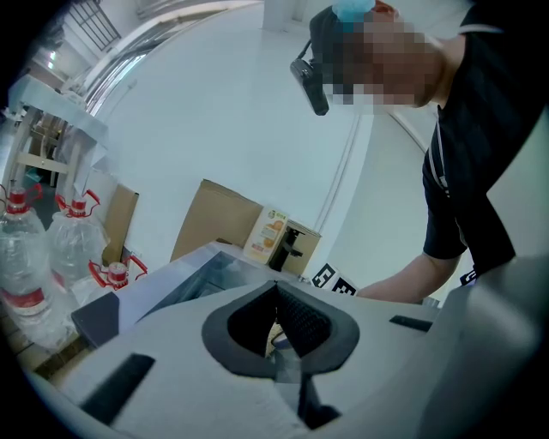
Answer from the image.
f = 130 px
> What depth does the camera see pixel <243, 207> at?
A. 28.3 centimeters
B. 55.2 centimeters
B
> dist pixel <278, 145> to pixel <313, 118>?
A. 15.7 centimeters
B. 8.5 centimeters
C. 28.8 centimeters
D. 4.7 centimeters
C
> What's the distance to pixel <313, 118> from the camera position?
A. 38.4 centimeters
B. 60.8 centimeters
B
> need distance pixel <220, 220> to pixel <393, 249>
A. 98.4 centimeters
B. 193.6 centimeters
A
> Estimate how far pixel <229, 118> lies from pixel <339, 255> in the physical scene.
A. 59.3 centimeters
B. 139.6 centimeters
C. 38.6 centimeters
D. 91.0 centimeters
D
